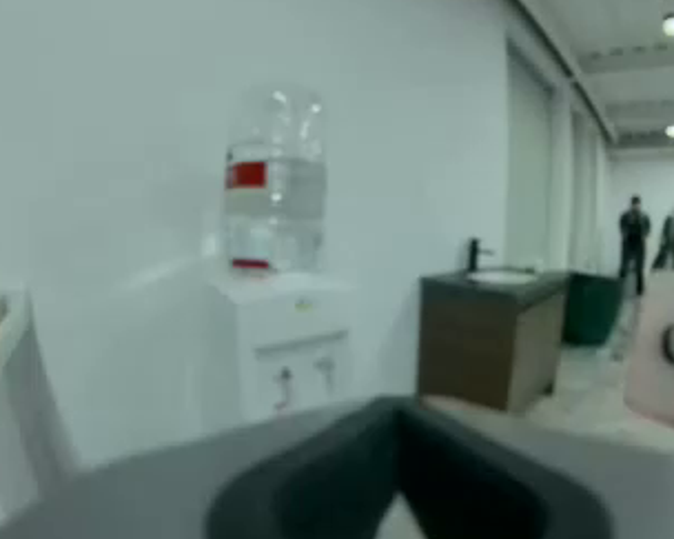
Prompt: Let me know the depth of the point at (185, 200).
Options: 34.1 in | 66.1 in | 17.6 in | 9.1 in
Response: 34.1 in

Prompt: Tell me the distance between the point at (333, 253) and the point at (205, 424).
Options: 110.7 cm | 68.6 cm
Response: 68.6 cm

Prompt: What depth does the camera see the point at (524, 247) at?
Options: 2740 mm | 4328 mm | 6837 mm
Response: 2740 mm

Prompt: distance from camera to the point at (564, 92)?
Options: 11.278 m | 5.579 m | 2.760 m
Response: 2.760 m

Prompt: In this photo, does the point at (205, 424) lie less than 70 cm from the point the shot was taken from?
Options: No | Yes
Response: No

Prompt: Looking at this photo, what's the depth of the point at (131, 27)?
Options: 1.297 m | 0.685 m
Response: 0.685 m

